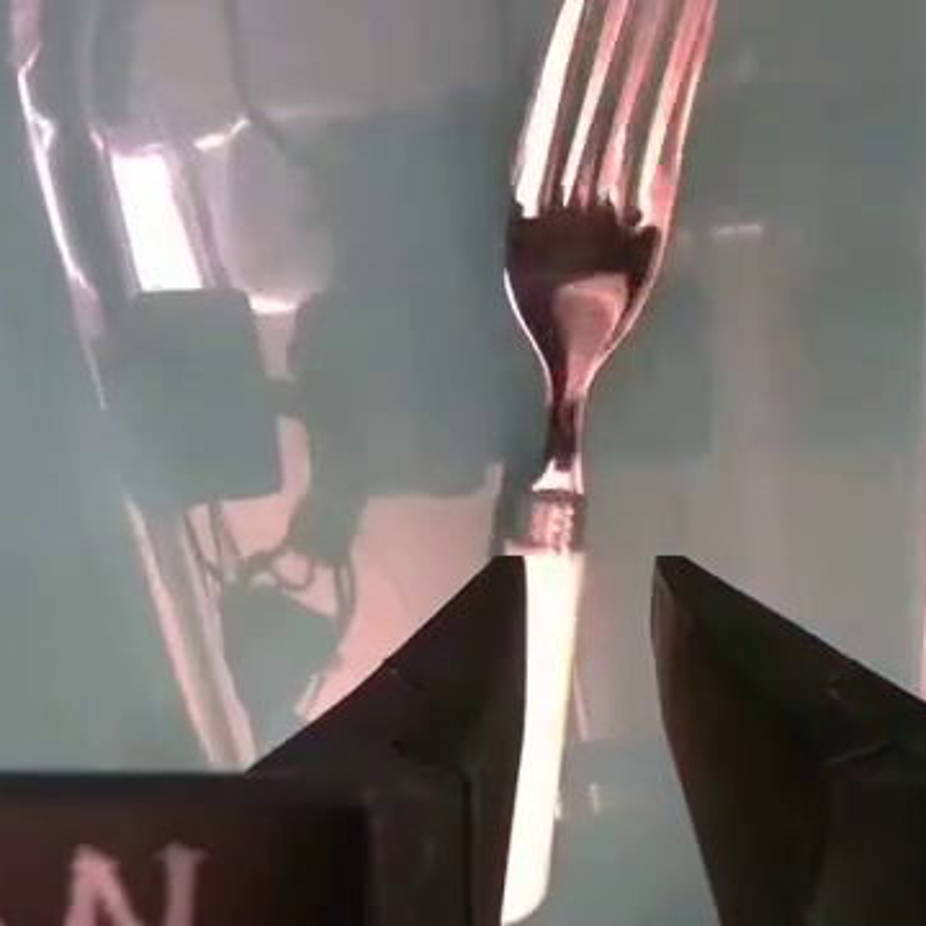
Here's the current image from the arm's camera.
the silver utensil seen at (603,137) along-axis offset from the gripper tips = 0.036m
